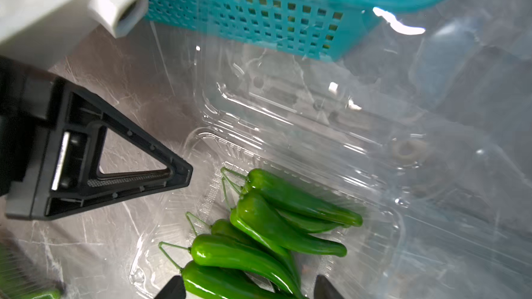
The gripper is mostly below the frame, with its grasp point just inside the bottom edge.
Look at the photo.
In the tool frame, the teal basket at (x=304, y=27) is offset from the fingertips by 4.5 centimeters right, 11.3 centimeters up and 13.5 centimeters forward.
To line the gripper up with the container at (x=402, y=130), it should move 14.7 centimeters right and 3.5 centimeters up.
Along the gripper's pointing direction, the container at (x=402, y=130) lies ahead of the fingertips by 12.9 centimeters.
